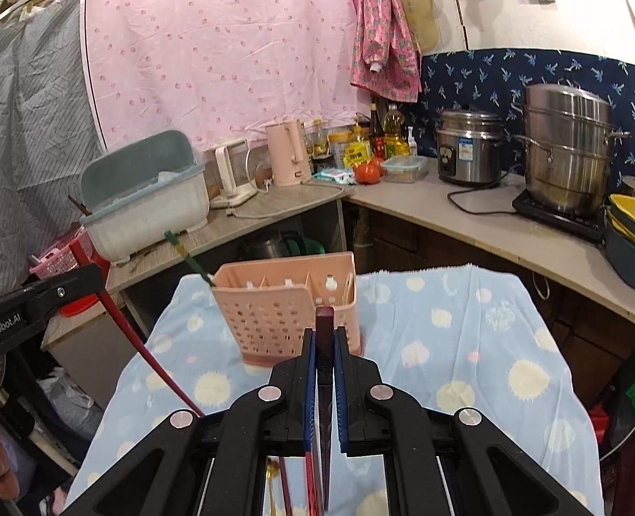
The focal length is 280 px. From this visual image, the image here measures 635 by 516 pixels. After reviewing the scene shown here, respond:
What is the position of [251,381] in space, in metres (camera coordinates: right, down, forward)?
(-0.097, 0.179, 0.381)

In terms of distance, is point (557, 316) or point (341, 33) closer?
point (557, 316)

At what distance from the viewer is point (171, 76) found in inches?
29.72

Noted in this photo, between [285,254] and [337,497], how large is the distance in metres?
0.837

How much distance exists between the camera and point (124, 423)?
31.5 cm

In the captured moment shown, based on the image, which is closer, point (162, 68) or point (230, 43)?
point (162, 68)

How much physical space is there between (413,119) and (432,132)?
0.121 meters

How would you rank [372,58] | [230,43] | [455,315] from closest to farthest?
[455,315] < [230,43] < [372,58]

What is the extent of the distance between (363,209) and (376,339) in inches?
28.04

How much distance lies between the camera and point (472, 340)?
0.360 meters

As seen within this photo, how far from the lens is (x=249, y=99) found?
0.967m

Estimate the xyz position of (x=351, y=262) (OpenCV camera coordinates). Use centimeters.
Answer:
(4.3, 0.6, 36.0)

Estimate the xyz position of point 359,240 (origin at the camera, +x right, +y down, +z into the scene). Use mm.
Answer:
(163, -69, 1117)

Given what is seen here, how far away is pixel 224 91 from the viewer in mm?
898

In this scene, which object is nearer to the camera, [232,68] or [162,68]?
[162,68]

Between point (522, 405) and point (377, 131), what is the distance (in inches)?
46.07

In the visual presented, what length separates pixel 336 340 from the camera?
107mm

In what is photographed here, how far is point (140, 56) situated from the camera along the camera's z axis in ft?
2.152

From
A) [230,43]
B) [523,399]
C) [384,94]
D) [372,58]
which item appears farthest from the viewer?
[384,94]

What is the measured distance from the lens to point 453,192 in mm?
818

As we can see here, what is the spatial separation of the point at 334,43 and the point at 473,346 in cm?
134.3

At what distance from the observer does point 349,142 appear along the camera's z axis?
1.098 m

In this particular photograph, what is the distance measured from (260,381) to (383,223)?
0.768 m
